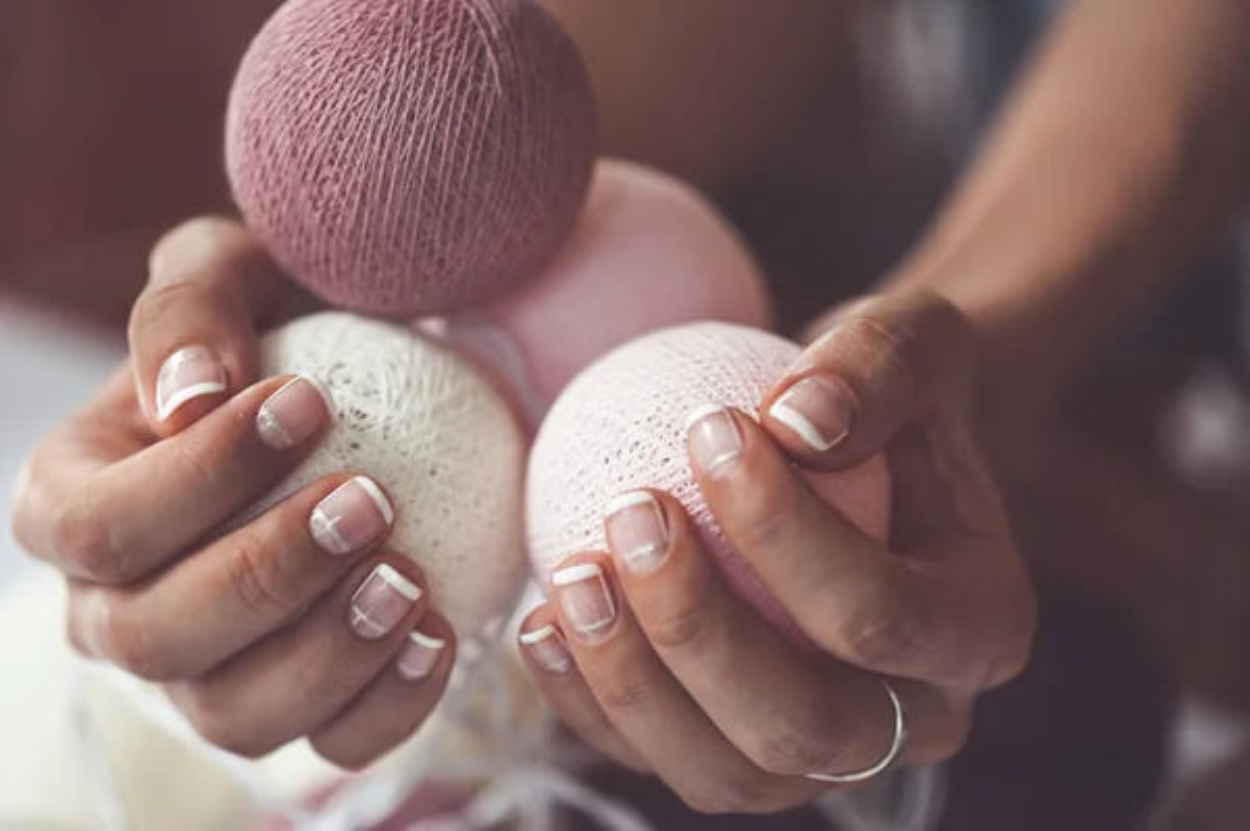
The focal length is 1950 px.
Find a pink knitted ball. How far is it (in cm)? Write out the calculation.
Pixel: (655, 452)
Edges: (534, 444), (884, 461)
Size in the image = sqrt((884 - 534)^2 + (461 - 444)^2) = 350 px
Actual size ≈ 5.9 cm
Distance from the camera = focal length * actual size / size in the image = 1950 * 5.9 / 350 = 32.9 cm
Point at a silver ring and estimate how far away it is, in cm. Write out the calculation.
Pixel: (884, 759)
Edges: (842, 784), (901, 702)
Size in the image = sqrt((901 - 842)^2 + (784 - 702)^2) = 101 px
Actual size ≈ 1.7 cm
Distance from the camera = focal length * actual size / size in the image = 1950 * 1.7 / 101 = 32.8 cm
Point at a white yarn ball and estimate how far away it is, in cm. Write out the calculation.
Pixel: (417, 455)
Edges: (326, 313), (513, 600)
Size in the image = sqrt((513 - 326)^2 + (600 - 313)^2) = 343 px
Actual size ≈ 5.9 cm
Distance from the camera = focal length * actual size / size in the image = 1950 * 5.9 / 343 = 33.5 cm
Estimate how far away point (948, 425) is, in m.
0.37
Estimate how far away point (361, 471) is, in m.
0.33
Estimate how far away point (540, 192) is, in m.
0.33
